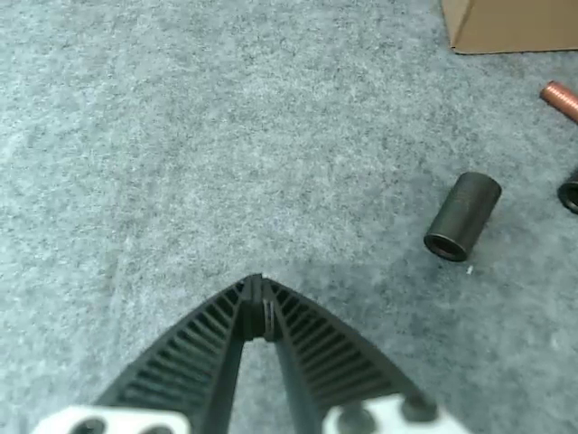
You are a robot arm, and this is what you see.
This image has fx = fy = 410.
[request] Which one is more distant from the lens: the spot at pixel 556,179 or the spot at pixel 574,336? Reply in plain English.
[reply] The spot at pixel 556,179 is deeper.
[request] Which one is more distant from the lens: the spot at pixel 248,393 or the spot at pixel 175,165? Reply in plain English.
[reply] The spot at pixel 175,165 is deeper.
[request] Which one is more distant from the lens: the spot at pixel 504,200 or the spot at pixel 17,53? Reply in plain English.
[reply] The spot at pixel 17,53 is deeper.
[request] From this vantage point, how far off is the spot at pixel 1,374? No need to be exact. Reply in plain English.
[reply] I'd estimate 157 mm.
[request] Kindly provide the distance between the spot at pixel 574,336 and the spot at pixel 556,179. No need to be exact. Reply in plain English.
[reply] 68 mm or so.
